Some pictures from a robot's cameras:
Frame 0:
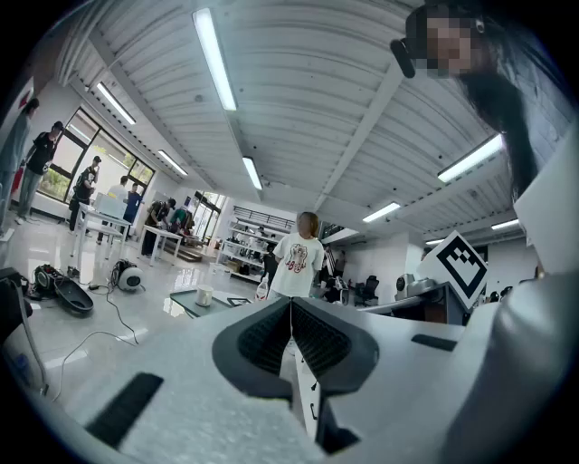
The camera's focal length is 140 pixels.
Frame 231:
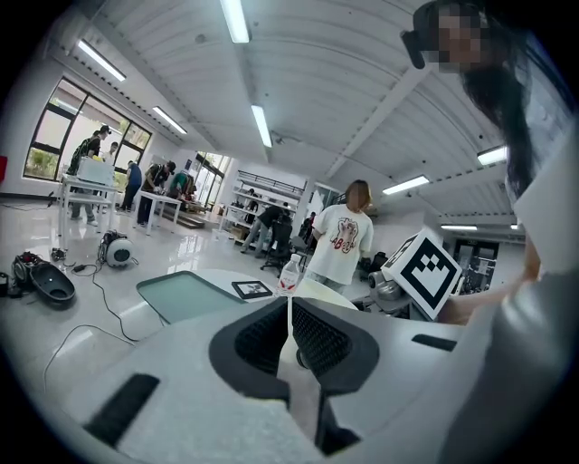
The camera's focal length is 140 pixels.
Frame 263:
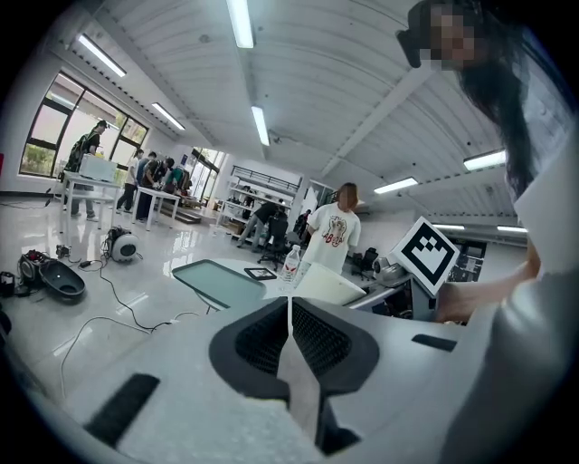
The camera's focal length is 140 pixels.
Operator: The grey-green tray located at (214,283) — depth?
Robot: 1.5 feet
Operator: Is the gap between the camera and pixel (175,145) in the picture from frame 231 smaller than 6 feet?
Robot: no
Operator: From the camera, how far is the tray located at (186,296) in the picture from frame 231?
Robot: 1.2 feet
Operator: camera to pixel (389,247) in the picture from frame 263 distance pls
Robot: 13.6 feet
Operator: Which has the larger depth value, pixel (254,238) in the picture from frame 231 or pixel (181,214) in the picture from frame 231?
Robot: pixel (181,214) in the picture from frame 231
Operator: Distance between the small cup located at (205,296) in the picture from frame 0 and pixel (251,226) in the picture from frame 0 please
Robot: 12.7 feet
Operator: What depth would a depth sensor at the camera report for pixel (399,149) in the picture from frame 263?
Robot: 6.0 feet
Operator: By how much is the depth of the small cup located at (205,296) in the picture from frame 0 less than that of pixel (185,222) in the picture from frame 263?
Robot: 9.3 feet
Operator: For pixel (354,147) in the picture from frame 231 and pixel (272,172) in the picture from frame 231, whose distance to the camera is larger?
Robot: pixel (272,172) in the picture from frame 231
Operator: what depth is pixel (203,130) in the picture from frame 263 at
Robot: 9.7 feet
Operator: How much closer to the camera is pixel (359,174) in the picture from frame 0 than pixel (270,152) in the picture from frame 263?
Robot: 4.6 feet
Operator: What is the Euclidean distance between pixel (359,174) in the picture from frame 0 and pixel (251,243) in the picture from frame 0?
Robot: 10.7 feet
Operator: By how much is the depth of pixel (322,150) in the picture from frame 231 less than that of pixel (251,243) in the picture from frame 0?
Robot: 3.7 feet
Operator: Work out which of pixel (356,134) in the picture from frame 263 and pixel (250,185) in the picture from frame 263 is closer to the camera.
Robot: pixel (356,134) in the picture from frame 263
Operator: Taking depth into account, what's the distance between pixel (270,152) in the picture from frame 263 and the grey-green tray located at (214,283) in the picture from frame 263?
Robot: 13.8 feet
